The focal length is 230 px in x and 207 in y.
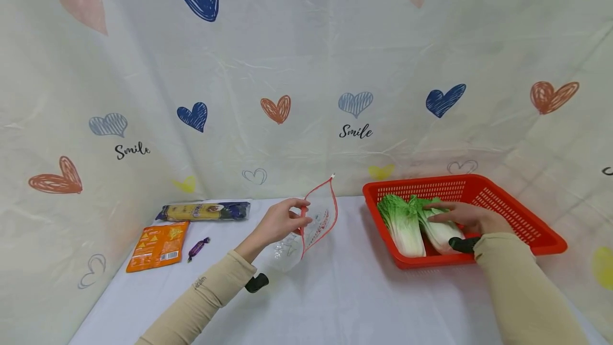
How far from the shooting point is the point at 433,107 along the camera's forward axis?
54.4 centimetres

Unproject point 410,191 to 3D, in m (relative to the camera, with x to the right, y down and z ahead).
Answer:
(0.289, 0.055, 0.588)

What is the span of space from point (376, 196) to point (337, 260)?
213mm

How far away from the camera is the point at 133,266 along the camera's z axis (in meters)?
0.578

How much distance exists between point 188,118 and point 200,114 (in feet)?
0.132

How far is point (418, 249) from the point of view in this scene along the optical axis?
1.609 ft

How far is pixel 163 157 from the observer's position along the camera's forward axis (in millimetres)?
632

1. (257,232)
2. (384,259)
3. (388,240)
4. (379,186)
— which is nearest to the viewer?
(257,232)

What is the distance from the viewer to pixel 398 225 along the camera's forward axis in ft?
1.778

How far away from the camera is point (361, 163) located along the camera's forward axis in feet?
2.209

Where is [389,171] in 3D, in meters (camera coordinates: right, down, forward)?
(0.273, -0.005, 0.681)

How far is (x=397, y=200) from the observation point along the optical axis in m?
0.581

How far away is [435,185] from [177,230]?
72.8 cm

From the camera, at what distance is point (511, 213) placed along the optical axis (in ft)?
1.768

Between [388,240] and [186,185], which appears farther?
[186,185]

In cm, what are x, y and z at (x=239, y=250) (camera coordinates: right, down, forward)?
(-10.2, 14.8, 38.5)

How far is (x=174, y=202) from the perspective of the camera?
2.437 ft

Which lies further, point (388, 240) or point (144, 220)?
point (144, 220)

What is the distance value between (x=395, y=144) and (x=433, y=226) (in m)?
0.248

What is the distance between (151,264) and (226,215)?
226 mm

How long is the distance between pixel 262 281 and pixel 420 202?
471mm

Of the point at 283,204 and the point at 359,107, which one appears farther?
the point at 359,107

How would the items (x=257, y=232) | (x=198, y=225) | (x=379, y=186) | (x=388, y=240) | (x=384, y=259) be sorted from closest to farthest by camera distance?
1. (x=257, y=232)
2. (x=388, y=240)
3. (x=384, y=259)
4. (x=379, y=186)
5. (x=198, y=225)
